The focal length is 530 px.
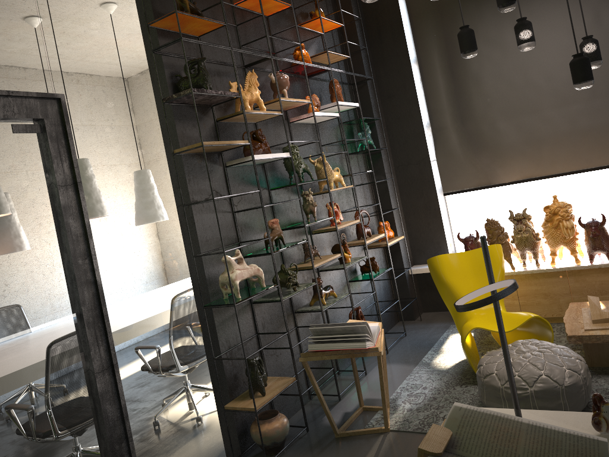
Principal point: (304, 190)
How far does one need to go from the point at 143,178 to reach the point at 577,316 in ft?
11.0

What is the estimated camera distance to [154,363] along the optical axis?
3080 millimetres

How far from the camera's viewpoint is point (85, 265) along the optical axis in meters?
2.80

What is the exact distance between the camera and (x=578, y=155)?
5.15 meters

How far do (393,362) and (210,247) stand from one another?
2182 mm

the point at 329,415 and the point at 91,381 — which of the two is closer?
the point at 91,381

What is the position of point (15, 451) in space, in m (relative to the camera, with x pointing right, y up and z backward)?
(-1.31, -1.18, -2.38)

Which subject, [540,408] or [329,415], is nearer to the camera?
[540,408]

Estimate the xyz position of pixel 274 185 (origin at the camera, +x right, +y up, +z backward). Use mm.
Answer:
(-246, 36, -4317)

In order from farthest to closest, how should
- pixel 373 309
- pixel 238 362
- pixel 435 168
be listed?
1. pixel 435 168
2. pixel 373 309
3. pixel 238 362

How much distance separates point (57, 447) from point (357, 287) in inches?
127

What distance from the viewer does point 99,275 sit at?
9.34 ft

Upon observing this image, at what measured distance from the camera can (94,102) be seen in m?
3.04

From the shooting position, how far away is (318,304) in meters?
4.32

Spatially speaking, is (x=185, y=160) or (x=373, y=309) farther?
(x=373, y=309)

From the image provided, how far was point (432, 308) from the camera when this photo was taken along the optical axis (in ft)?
19.9

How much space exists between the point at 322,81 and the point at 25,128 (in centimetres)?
323

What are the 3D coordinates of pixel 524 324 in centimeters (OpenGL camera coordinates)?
(175, -106, -418)

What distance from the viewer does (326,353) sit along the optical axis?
11.3ft

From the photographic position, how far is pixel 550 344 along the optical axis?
345 centimetres

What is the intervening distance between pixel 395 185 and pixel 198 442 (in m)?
3.67

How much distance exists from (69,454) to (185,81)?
224cm

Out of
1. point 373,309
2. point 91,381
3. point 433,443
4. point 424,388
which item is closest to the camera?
point 433,443
